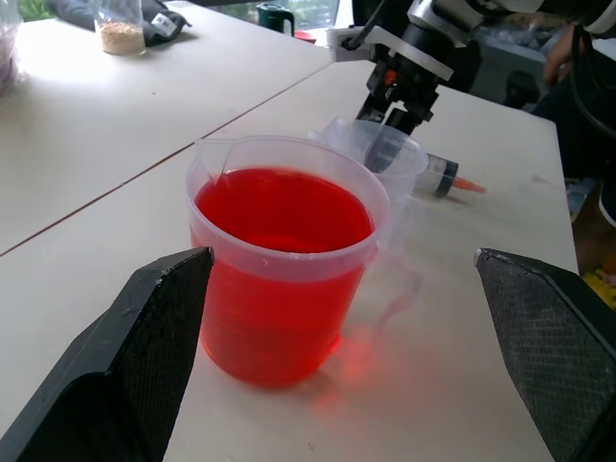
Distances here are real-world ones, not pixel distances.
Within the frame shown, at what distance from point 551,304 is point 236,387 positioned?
17.1 centimetres

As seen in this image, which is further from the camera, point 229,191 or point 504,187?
point 504,187

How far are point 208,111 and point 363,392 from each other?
34.2 cm

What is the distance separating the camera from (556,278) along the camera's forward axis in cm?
7.3

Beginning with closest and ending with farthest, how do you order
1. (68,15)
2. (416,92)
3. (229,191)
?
(229,191) → (416,92) → (68,15)

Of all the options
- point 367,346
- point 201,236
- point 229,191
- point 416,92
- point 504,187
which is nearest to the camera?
point 201,236

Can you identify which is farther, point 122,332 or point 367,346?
point 367,346

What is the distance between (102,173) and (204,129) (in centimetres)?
11.9

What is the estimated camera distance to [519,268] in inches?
3.26

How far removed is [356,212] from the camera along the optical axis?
0.195m

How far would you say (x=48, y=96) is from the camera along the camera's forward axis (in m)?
0.383

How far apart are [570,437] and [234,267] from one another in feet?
0.375

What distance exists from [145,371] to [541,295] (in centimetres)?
7.5

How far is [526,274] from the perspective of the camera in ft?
0.263

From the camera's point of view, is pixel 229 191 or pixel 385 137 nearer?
pixel 229 191

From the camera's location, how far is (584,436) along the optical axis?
0.200 feet

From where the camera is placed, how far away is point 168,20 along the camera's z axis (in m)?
0.550

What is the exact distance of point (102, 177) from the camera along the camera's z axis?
0.305m

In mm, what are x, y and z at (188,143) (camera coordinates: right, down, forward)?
(-118, -87, 365)

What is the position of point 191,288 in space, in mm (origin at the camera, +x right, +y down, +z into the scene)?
(-27, 12, 85)

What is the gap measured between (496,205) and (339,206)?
25.2 cm

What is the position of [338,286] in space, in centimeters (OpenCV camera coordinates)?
(1.2, 2.3, 16.3)

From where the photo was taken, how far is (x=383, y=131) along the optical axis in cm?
27.2
